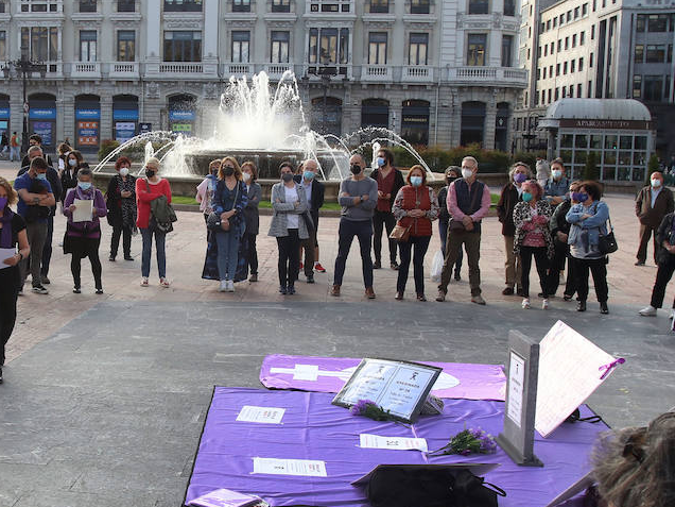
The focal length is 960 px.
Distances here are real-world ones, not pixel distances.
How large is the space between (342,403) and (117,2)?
2269 inches

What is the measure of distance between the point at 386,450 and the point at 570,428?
161 cm

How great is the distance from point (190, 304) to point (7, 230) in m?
4.41

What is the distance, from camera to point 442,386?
8.50 metres

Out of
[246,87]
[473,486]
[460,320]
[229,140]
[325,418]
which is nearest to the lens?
[473,486]

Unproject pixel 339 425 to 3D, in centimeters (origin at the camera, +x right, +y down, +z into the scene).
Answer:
(0, 131, 732)

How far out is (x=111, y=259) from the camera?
1609 centimetres

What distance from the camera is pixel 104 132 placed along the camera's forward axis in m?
60.7

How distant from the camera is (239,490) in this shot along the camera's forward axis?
581 cm

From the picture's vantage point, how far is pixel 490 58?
61.3 metres

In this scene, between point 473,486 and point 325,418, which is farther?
point 325,418

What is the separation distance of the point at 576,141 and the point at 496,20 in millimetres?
11614

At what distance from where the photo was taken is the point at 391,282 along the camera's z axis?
584 inches

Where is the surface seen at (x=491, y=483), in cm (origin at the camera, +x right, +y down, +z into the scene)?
(96, 146, 629)

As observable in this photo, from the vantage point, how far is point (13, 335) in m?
10.2

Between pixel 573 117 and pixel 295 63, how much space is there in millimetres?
17267

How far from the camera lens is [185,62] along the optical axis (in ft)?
199

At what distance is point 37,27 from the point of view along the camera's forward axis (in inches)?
2382

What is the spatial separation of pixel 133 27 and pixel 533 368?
58.4 metres

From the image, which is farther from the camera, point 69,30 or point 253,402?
point 69,30

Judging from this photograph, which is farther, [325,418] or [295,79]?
[295,79]

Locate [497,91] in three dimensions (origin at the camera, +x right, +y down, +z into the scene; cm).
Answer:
(956, -986, 6150)

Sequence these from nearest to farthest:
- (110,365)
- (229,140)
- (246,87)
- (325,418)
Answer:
1. (325,418)
2. (110,365)
3. (229,140)
4. (246,87)
